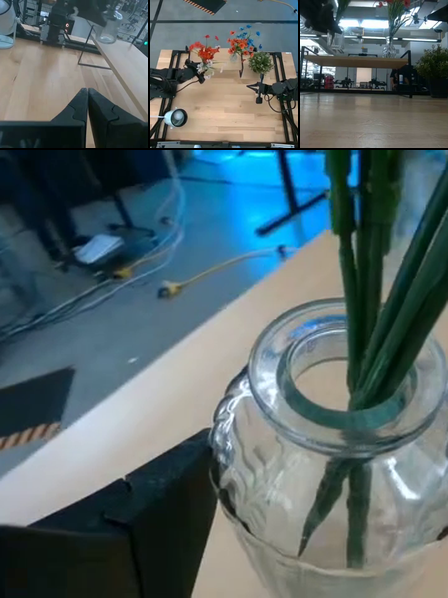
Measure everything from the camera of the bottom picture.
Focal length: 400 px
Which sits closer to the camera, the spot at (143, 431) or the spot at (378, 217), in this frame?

the spot at (378, 217)

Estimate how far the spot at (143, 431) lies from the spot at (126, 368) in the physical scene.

84.4 in

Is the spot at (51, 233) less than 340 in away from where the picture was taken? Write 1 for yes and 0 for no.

1

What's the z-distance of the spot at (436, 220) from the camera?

2.3 in

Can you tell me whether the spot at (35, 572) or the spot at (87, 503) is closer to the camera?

the spot at (35, 572)

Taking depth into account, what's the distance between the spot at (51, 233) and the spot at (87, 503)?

159.7 in

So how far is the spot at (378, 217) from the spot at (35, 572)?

2.7 in

